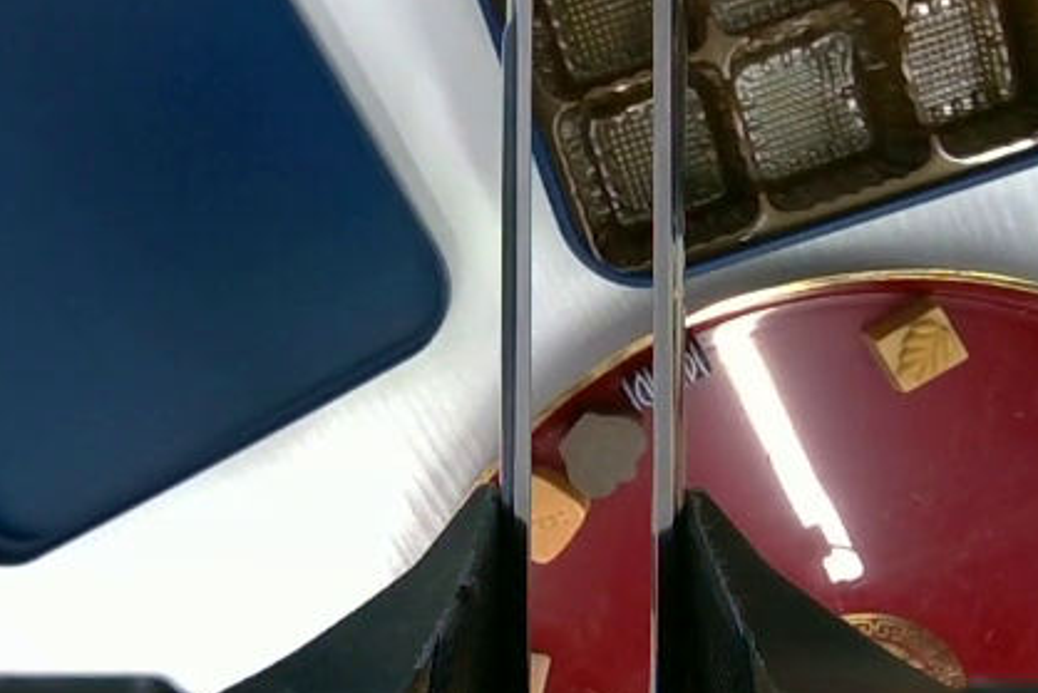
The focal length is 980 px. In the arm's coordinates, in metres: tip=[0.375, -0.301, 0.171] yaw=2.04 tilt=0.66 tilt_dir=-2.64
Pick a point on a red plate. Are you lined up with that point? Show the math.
Red plate: at (954, 512)
Where the gripper would land if lowered straight down: (608, 360)
Gap right in the image: about 0.109 m
Gap up in the image: about -0.053 m
Image right, in the arm's axes = (cos(yaw), sin(yaw)) = (cos(2.04), sin(2.04)) = (-0.452, 0.892)
Image up, in the arm's axes = (-sin(yaw), cos(yaw)) = (-0.892, -0.452)
Move = gap right * image right + gap up * image up = 0.109 * (-0.452, 0.892) + (-0.053) * (-0.892, -0.452) = (-0.002, 0.121) m
Goal = tip + move = (0.375, -0.301) + (-0.002, 0.121) = (0.373, -0.180) m
Length of the move = sqrt((-0.002)^2 + 0.121^2) = 0.121 m
Lined up (within 0.02 m)? 0.121 >= 0.02, so no
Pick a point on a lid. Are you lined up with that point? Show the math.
Lid: at (122, 239)
Where the gripper would land if lowered straight down: (608, 360)
Gap right in the image: about -0.149 m
Gap up in the image: about 0.032 m
Image right, in the arm's axes = (cos(yaw), sin(yaw)) = (cos(2.04), sin(2.04)) = (-0.452, 0.892)
Image up, in the arm's axes = (-sin(yaw), cos(yaw)) = (-0.892, -0.452)
Move = gap right * image right + gap up * image up = -0.149 * (-0.452, 0.892) + 0.032 * (-0.892, -0.452) = (0.039, -0.147) m
Goal = tip + move = (0.375, -0.301) + (0.039, -0.147) = (0.414, -0.448) m
Length of the move = sqrt(0.039^2 + (-0.147)^2) = 0.152 m
Lined up (within 0.02 m)? 0.152 >= 0.02, so no
